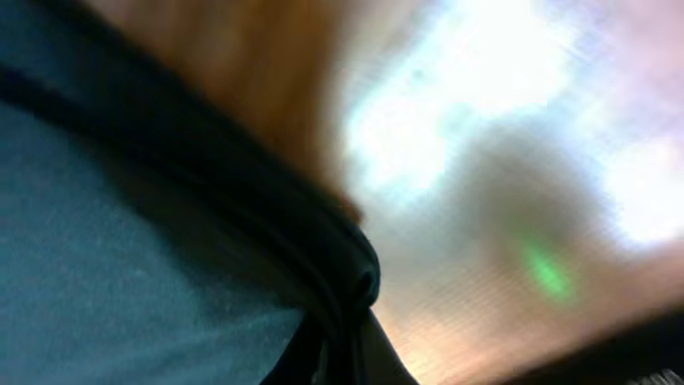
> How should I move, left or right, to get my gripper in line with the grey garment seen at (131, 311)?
left
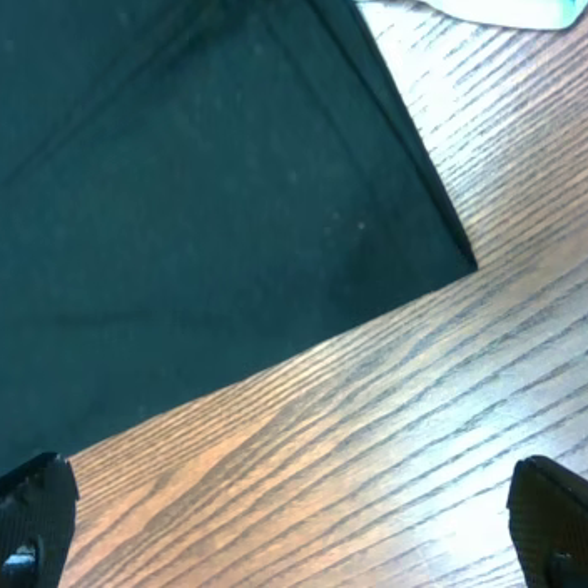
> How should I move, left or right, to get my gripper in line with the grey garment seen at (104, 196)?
left
